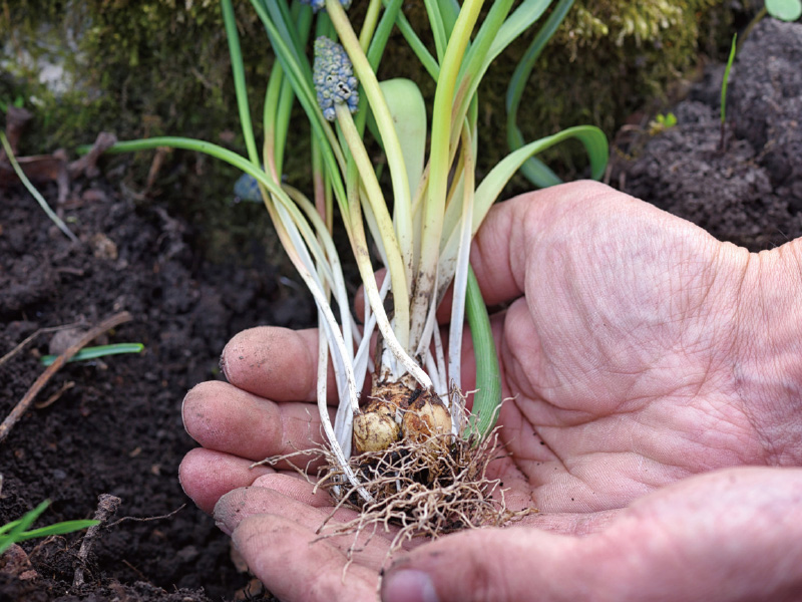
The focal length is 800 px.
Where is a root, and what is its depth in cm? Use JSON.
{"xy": [411, 489], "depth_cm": 21.8}
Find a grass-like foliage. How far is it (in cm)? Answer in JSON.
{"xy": [97, 352], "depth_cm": 26.8}
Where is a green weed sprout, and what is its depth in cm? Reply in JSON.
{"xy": [725, 88], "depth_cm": 27.6}
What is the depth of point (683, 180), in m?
0.28
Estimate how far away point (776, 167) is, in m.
0.28
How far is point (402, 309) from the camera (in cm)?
24.5
